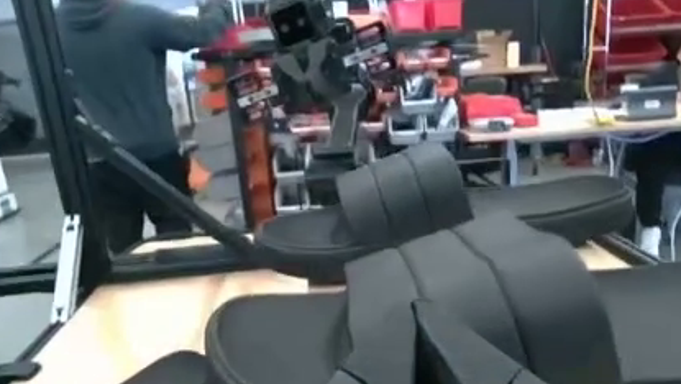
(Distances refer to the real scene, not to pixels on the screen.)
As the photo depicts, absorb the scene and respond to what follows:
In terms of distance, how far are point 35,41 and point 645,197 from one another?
2810mm

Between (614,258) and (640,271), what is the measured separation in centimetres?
45.9

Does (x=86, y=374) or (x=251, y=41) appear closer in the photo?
(x=86, y=374)

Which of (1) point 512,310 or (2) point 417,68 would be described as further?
(2) point 417,68

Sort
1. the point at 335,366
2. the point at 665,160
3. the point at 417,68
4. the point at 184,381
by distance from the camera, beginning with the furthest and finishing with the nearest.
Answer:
the point at 665,160 → the point at 417,68 → the point at 184,381 → the point at 335,366

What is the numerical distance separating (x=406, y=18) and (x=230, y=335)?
2180mm

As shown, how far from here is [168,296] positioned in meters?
0.696

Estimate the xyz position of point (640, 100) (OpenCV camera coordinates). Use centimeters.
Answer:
(130.8, -39.5, 227.2)

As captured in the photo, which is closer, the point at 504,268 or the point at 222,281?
the point at 504,268

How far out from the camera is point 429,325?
88mm

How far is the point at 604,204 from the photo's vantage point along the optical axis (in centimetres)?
34.2

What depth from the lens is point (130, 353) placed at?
559 millimetres

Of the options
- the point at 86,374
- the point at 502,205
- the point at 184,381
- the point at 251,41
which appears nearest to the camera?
the point at 502,205

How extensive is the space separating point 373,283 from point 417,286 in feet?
0.067

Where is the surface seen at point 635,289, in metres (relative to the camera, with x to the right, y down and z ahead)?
(0.124, 0.041, 0.214)

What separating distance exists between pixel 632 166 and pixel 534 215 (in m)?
2.762

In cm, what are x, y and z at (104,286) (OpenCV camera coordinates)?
(-33.6, 13.5, 75.2)

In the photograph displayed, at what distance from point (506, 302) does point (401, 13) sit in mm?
2209

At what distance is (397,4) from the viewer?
220.3cm

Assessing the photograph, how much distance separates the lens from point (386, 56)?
59.0 centimetres

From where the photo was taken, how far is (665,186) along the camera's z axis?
8.525ft

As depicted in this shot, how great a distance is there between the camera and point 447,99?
2.286 metres

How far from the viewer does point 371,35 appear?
0.582m
